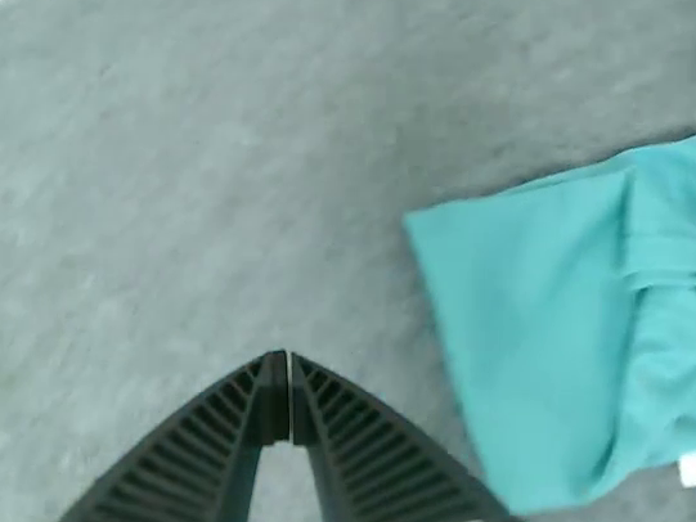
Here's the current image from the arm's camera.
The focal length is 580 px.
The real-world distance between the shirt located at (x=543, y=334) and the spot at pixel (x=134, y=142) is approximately 23.5 cm.
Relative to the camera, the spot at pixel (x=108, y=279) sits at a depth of 30.3 cm.
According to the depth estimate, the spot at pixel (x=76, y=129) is 31.8 cm from the camera.
